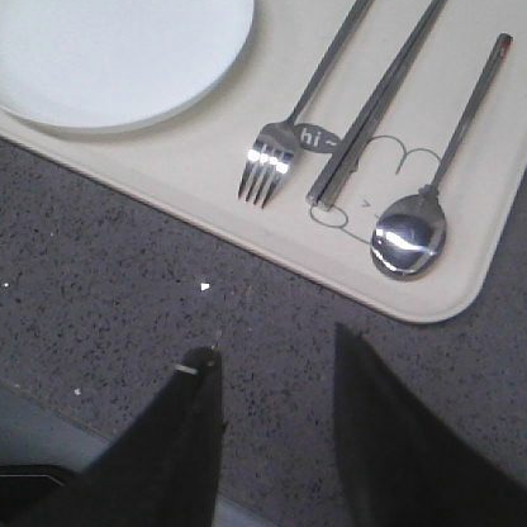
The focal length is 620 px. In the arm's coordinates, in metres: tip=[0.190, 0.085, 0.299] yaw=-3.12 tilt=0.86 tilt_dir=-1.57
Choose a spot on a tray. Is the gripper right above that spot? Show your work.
Tray: at (179, 165)
Spot straight below the gripper: (277, 491)
Error right in the image ≈ -0.053 m
Error up in the image ≈ 0.168 m
Image right, in the arm's axes = (cos(yaw), sin(yaw)) = (cos(-3.12), sin(-3.12)) = (-1.000, -0.022)
Image up, in the arm's axes = (-sin(yaw), cos(yaw)) = (0.022, -1.000)
Move = error right × image right + error up × image up = -0.053 × (-1.000, -0.022) + 0.168 × (0.022, -1.000) = (0.057, -0.167) m
Goal = tip + move = (0.190, 0.085) + (0.057, -0.167) = (0.247, -0.082) m
Distance to move = √(0.057² + (-0.167)²) = 0.176 m
Lined up (within 0.02 m)? 0.176 ≥ 0.02, so no
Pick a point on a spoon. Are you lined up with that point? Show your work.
Spoon: at (407, 241)
Spot straight below the gripper: (277, 491)
Error right in the image ≈ 0.068 m
Error up in the image ≈ 0.115 m
Image right, in the arm's axes = (cos(yaw), sin(yaw)) = (cos(-3.12), sin(-3.12)) = (-1.000, -0.022)
Image up, in the arm's axes = (-sin(yaw), cos(yaw)) = (0.022, -1.000)
Move = error right × image right + error up × image up = 0.068 × (-1.000, -0.022) + 0.115 × (0.022, -1.000) = (-0.065, -0.116) m
Goal = tip + move = (0.190, 0.085) + (-0.065, -0.116) = (0.125, -0.031) m
Distance to move = √((-0.065)² + (-0.116)²) = 0.133 m
Lined up (within 0.02 m)? 0.133 ≥ 0.02, so no
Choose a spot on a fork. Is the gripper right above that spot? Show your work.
Fork: at (269, 158)
Spot straight below the gripper: (277, 491)
Error right in the image ≈ -0.002 m
Error up in the image ≈ 0.167 m
Image right, in the arm's axes = (cos(yaw), sin(yaw)) = (cos(-3.12), sin(-3.12)) = (-1.000, -0.022)
Image up, in the arm's axes = (-sin(yaw), cos(yaw)) = (0.022, -1.000)
Move = error right × image right + error up × image up = -0.002 × (-1.000, -0.022) + 0.167 × (0.022, -1.000) = (0.006, -0.167) m
Goal = tip + move = (0.190, 0.085) + (0.006, -0.167) = (0.196, -0.082) m
Distance to move = √(0.006² + (-0.167)²) = 0.167 m
Lined up (within 0.02 m)? 0.167 ≥ 0.02, so no
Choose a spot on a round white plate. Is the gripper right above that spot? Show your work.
Round white plate: at (86, 31)
Spot straight below the gripper: (277, 491)
Error right in the image ≈ -0.113 m
Error up in the image ≈ 0.262 m
Image right, in the arm's axes = (cos(yaw), sin(yaw)) = (cos(-3.12), sin(-3.12)) = (-1.000, -0.022)
Image up, in the arm's axes = (-sin(yaw), cos(yaw)) = (0.022, -1.000)
Move = error right × image right + error up × image up = -0.113 × (-1.000, -0.022) + 0.262 × (0.022, -1.000) = (0.119, -0.260) m
Goal = tip + move = (0.190, 0.085) + (0.119, -0.260) = (0.309, -0.175) m
Distance to move = √(0.119² + (-0.260)²) = 0.286 m
Lined up (within 0.02 m)? 0.286 ≥ 0.02, so no
